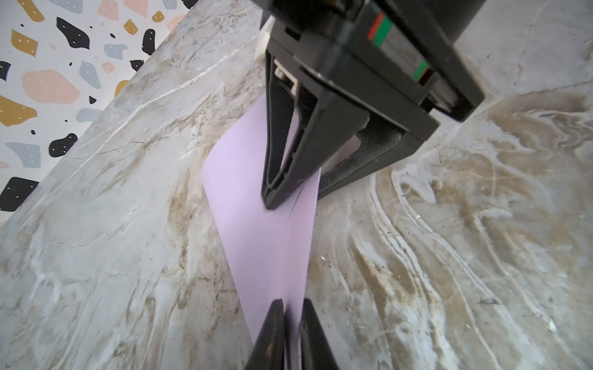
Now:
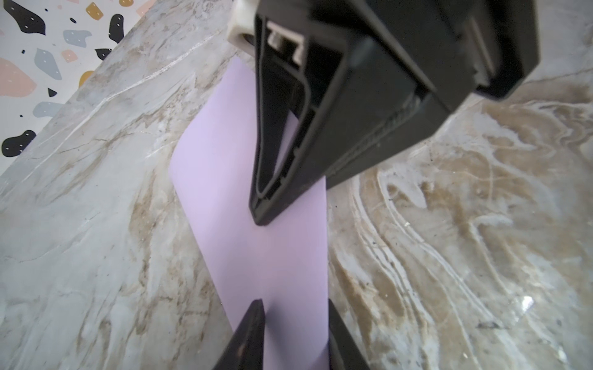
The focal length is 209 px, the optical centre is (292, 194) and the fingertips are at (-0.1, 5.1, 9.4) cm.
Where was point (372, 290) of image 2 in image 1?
[387, 272]
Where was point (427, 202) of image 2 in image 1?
[436, 198]
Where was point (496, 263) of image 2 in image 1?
[496, 250]
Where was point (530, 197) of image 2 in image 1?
[529, 194]
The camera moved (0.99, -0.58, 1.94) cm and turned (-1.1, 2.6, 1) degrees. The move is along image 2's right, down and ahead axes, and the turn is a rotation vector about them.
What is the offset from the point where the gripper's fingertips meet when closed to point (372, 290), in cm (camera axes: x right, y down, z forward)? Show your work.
Same point in image 1: (387, 272)
Lens distortion: small
With the camera's turn undone = (387, 272) rotated by (1.1, -2.6, -1) degrees = (376, 264)
Disparity in y = 264 - 290 = -26 px
Pixels from centre = 264 - 194 = 70 px
Depth = (focal length * move down - pixels from centre * move ahead) / disparity = (209 * (-0.58) - 70 * 1.94) / (-26) = (-121.22 - 135.8) / (-26) = -257.02 / (-26) = 9.9 cm
Right of the camera ≈ 3.8 cm
Down from the camera ≈ 4.2 cm
Offset = (right, down, depth) - fingertips = (3.8, 4.2, 9.9) - (-0.1, 5.1, 9.4) = (3.9, -0.9, 0.5) cm
Between the fingers? maybe
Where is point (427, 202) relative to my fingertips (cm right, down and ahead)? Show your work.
Same point in image 1: (436, 198)
Lens distortion: small
With the camera's turn undone = (436, 198) rotated by (1.1, -2.6, -1) degrees = (422, 192)
Disparity in y = 192 - 202 = -10 px
Pixels from centre = 192 - 194 = -2 px
Depth = (focal length * move down - pixels from centre * move ahead) / disparity = (209 * (-0.58) - (-2) * 1.94) / (-10) = (-121.22 - (-3.88)) / (-10) = -117.34 / (-10) = 11.7 cm
Right of the camera = (x - centre x) * depth / focal length = (427 - 292) * 11.7 / 209 = 7.6 cm
Down from the camera = (y - centre y) * depth / focal length = (202 - 194) * 11.7 / 209 = 0.4 cm
Offset = (right, down, depth) - fingertips = (7.6, 0.4, 11.7) - (-0.1, 5.1, 9.4) = (7.7, -4.7, 2.3) cm
Between the fingers? no
